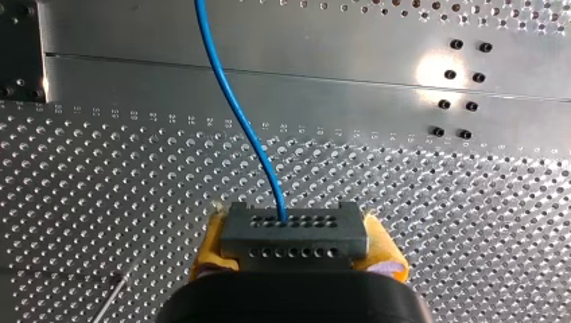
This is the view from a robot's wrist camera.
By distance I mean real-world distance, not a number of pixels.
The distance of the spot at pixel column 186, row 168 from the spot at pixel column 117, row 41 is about 147 millimeters.
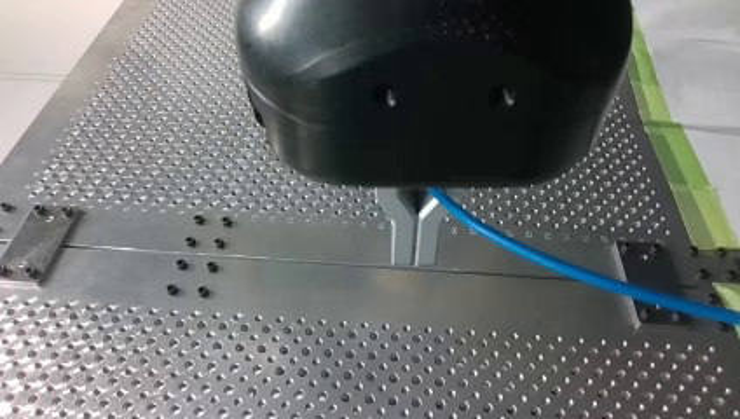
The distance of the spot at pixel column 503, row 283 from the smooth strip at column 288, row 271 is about 216 millimeters.
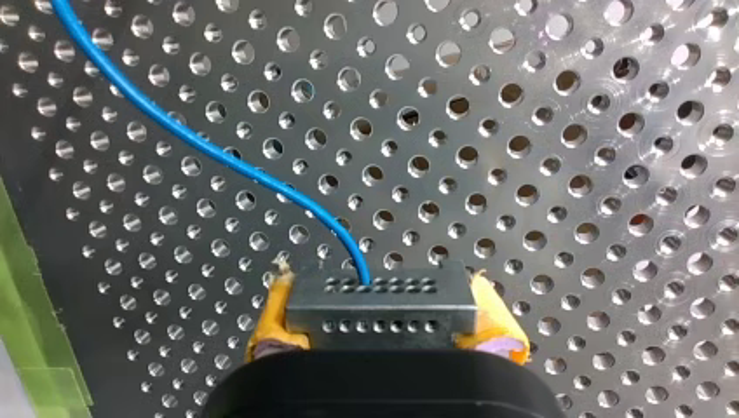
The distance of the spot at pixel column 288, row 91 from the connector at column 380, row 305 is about 133 millimeters.
